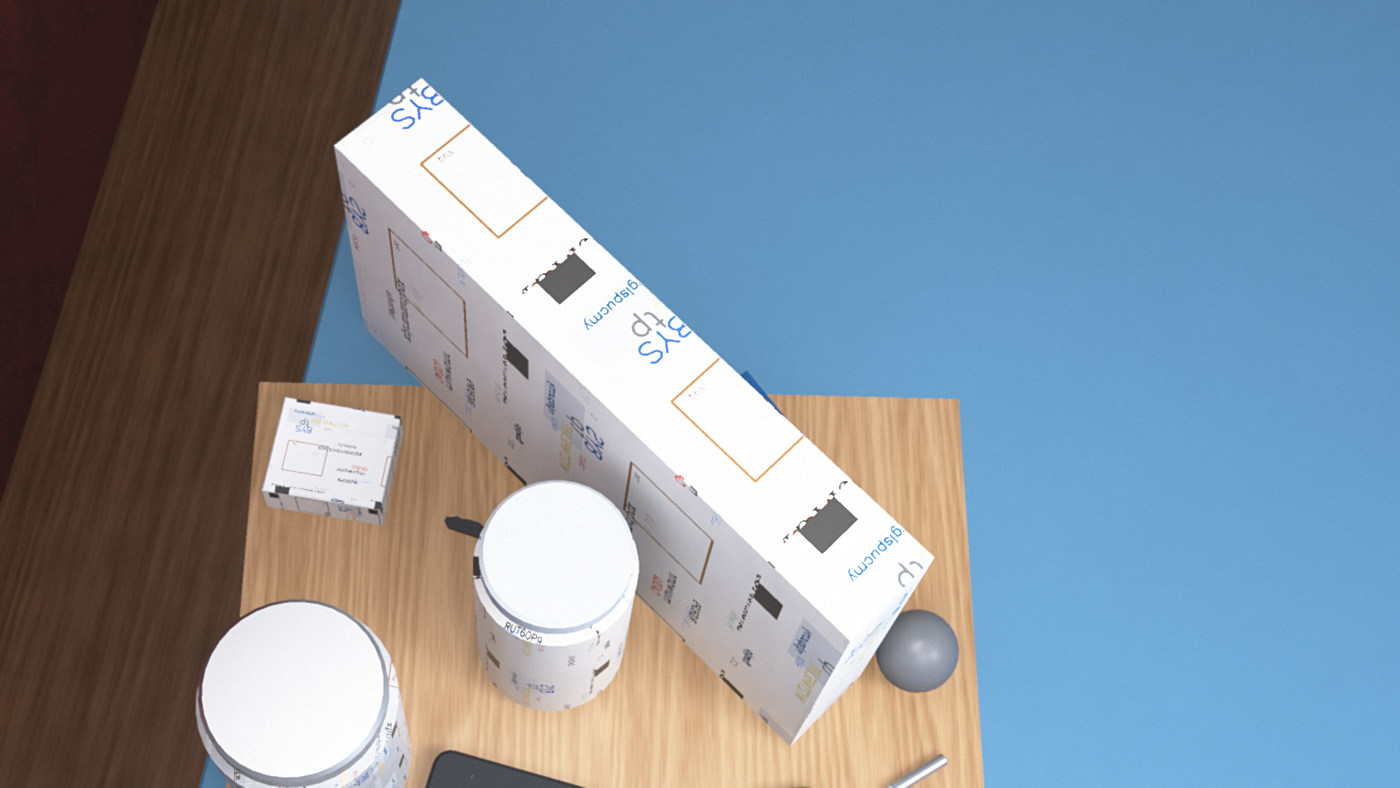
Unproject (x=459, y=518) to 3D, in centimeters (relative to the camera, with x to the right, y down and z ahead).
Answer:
(-12.7, 6.6, 104.6)

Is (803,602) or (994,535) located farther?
(994,535)

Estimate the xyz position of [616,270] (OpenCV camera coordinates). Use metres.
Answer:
(-0.038, -0.056, 0.890)

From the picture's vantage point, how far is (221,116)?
1.89 metres

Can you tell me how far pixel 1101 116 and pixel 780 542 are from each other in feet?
1.49

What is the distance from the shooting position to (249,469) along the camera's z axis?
5.750 feet

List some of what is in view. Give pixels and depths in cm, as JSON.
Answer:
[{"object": "box", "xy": [333, 461], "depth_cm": 102.7}, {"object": "ball", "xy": [918, 651], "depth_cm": 99.9}]

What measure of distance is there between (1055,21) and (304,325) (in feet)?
2.80

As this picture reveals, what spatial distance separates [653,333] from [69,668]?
0.98m

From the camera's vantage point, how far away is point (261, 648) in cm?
86.7

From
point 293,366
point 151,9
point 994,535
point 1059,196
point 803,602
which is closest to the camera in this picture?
point 803,602

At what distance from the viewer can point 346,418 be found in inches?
40.83

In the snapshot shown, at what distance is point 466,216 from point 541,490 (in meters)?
0.13

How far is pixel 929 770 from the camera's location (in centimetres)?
101.2

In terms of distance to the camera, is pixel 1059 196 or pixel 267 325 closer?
pixel 1059 196

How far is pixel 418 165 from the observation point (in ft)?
2.96

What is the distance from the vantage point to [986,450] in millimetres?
1091

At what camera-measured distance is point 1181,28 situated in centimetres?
121.1
